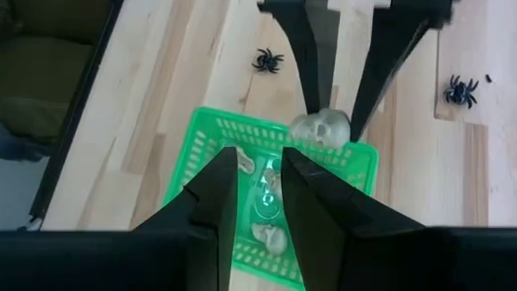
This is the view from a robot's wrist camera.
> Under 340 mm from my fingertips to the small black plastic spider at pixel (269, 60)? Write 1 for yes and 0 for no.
1
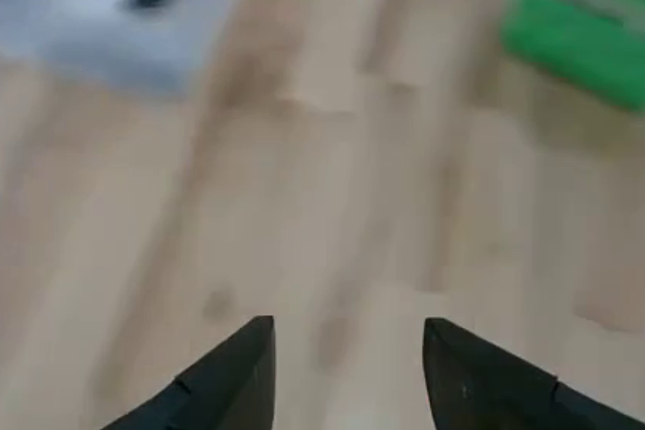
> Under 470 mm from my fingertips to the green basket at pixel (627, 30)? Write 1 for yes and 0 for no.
1
